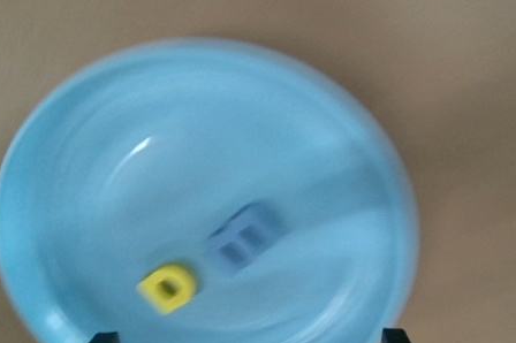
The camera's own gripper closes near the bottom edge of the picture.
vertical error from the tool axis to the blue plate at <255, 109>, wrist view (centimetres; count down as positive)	-8.6
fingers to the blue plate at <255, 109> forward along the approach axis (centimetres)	4.9
